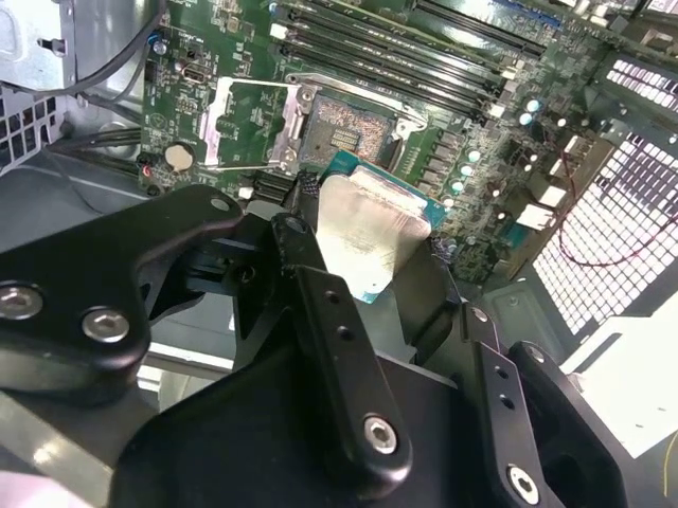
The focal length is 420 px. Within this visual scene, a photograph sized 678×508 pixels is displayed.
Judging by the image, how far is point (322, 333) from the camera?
75 mm

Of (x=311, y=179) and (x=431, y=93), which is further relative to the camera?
(x=431, y=93)

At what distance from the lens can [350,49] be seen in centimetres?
26.9

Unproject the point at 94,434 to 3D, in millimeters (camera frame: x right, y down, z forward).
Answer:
(-33, 25, 57)

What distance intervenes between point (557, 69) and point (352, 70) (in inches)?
5.33

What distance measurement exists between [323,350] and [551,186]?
0.28 metres

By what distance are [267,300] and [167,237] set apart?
27mm

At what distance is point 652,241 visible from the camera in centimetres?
22.5

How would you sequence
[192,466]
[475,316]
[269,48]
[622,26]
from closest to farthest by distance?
[192,466] < [475,316] < [622,26] < [269,48]

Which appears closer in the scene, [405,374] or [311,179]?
[405,374]

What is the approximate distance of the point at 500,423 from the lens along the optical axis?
7.6 cm

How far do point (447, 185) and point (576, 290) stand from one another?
11.7 centimetres

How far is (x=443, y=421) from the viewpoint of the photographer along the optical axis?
7.8cm

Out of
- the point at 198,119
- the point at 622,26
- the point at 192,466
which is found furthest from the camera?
the point at 198,119

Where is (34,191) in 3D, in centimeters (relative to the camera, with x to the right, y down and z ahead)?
(-21.6, -4.4, 29.7)

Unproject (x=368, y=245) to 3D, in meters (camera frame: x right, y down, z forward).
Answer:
(0.011, -0.003, 0.151)

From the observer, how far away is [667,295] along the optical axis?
0.673ft

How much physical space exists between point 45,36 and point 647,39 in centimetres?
29.2

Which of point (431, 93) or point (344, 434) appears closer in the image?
point (344, 434)

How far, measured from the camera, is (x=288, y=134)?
0.30 meters

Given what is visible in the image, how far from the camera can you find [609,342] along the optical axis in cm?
23.3

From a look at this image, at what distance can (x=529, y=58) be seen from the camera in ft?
0.88
